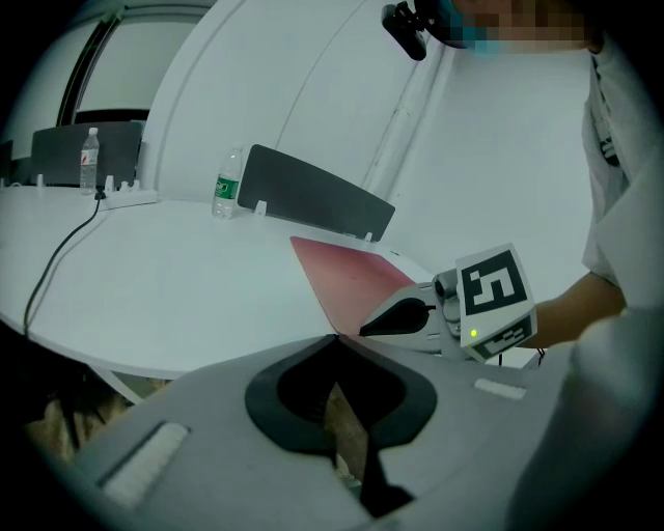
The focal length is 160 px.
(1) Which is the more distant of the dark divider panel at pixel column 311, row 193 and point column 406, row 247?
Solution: point column 406, row 247
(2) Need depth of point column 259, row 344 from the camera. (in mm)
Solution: 155
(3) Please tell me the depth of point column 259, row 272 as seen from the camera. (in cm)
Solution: 27.2
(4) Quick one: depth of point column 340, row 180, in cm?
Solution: 64.8
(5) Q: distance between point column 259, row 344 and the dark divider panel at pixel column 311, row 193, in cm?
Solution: 61.0
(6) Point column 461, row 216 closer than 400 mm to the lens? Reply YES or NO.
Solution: NO
